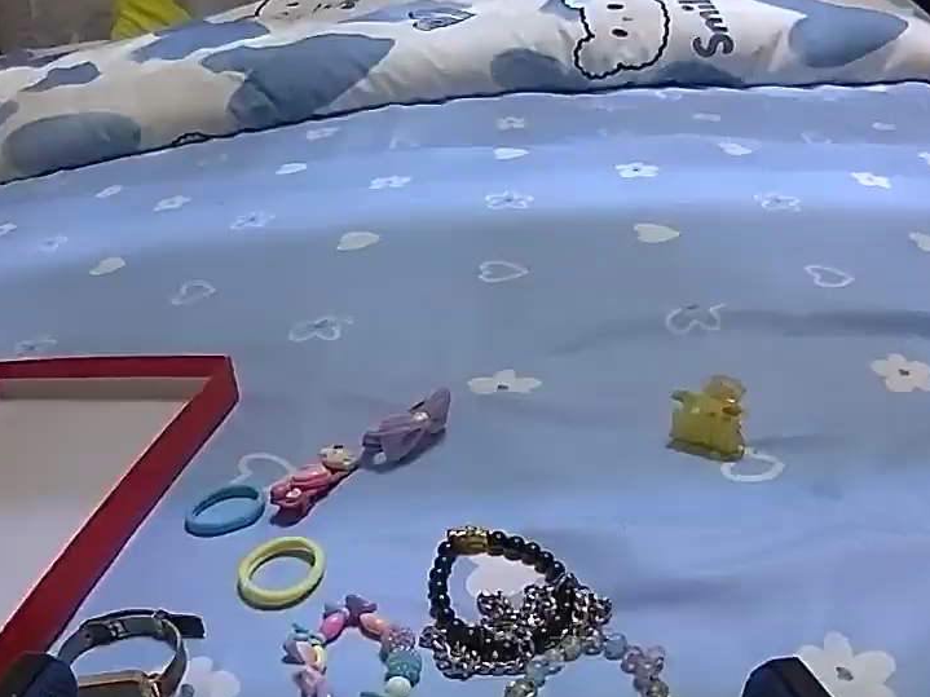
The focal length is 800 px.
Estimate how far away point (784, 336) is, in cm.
45.5
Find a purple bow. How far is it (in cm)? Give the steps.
Pixel: (406, 433)
Opposite edges: (367, 456), (448, 410)
Span in pixels = √((448 - 367)² + (456 - 410)²) = 93 px
True span ≈ 4.9 cm
Depth = focal length × true span / span in pixels = 800 × 4.9 / 93 = 42.2 cm
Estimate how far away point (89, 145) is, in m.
1.048
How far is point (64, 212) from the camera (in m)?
0.880
